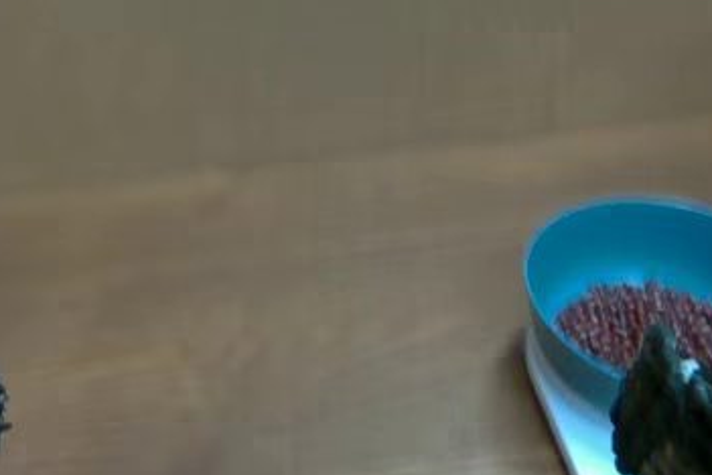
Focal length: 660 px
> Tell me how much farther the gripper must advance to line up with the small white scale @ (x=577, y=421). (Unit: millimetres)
about 218 mm
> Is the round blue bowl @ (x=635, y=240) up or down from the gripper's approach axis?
down
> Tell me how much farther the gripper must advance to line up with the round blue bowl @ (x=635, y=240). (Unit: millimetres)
about 320 mm
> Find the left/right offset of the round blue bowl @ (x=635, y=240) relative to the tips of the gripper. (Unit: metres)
right: 0.226 m
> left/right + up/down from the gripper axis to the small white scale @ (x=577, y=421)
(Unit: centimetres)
right: 16.0 cm, then down: 26.3 cm
